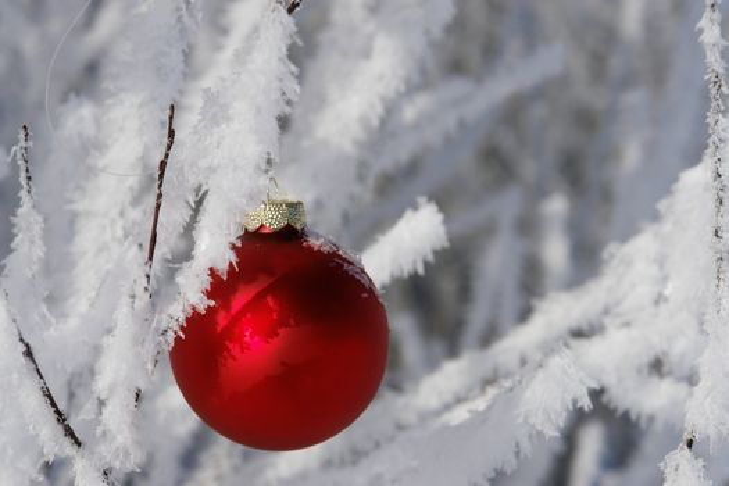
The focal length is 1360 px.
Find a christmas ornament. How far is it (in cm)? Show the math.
Location: (283, 336)
Edge pixels: (258, 447), (303, 206)
Size in pixels = sqrt((303 - 258)**2 + (447 - 206)**2) = 245 px
Actual size ~ 6.7 cm
Distance from the camera = focal length * actual size / size in pixels = 1360 * 6.7 / 245 = 37.2 cm
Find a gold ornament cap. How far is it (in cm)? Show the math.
Location: (277, 215)
Edge pixels: (245, 221), (306, 213)
Size in pixels = sqrt((306 - 245)**2 + (221 - 213)**2) = 62 px
Actual size ~ 1.7 cm
Distance from the camera = focal length * actual size / size in pixels = 1360 * 1.7 / 62 = 37.3 cm
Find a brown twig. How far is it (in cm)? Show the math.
Location: (160, 192)
Edge pixels: (147, 290), (172, 104)
Size in pixels = sqrt((172 - 147)**2 + (290 - 104)**2) = 188 px
Actual size ~ 5.0 cm
Distance from the camera = focal length * actual size / size in pixels = 1360 * 5.0 / 188 = 36.2 cm
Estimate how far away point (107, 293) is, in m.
0.411
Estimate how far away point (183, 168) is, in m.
0.371
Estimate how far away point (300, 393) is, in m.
0.367
